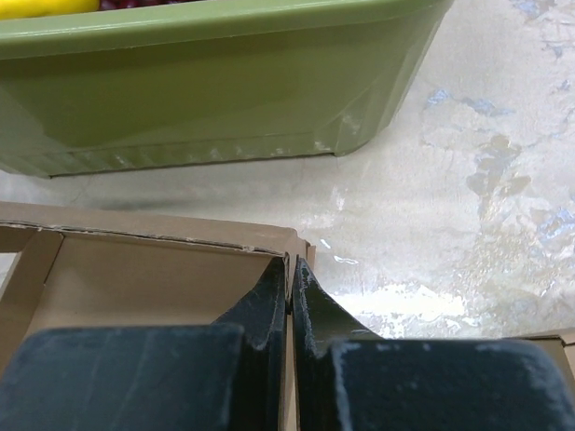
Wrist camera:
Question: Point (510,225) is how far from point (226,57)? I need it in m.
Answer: My estimate is 0.233 m.

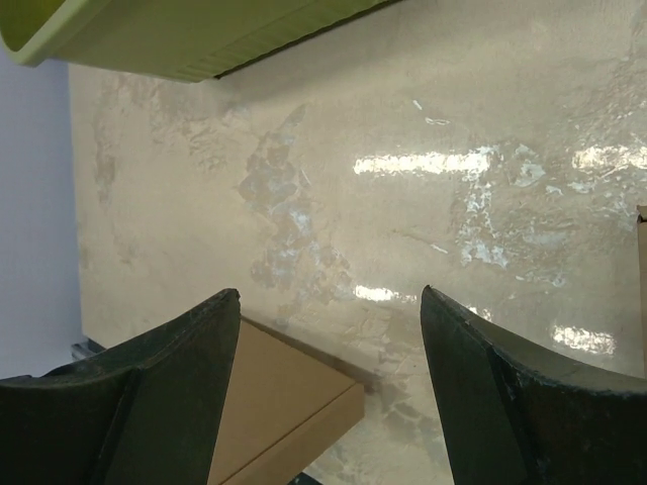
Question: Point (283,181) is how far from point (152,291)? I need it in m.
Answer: My estimate is 0.299 m.

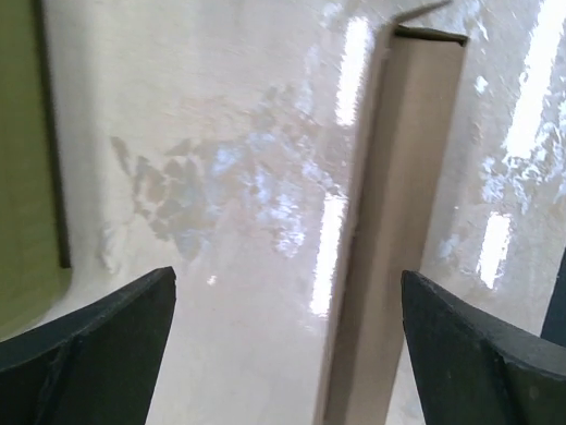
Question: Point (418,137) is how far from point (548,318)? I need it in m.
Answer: My estimate is 0.207 m.

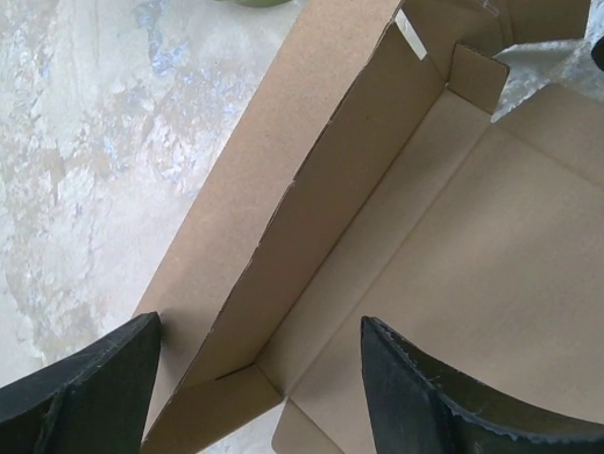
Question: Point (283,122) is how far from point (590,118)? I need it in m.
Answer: My estimate is 0.160 m.

